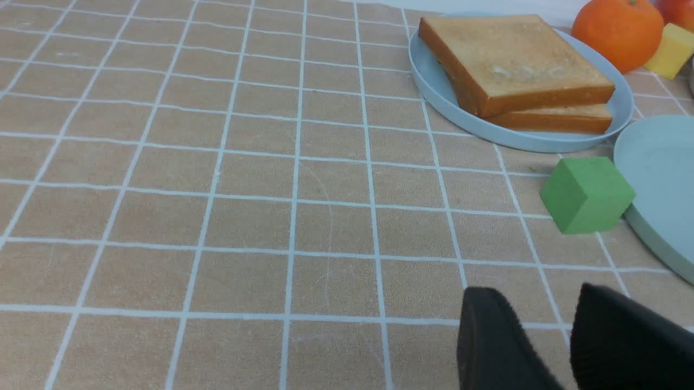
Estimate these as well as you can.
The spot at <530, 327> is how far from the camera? 9.6 in
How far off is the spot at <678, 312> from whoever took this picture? 10.6 in
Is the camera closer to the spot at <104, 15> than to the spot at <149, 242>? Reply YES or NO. NO
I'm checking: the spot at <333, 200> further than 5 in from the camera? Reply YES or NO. YES
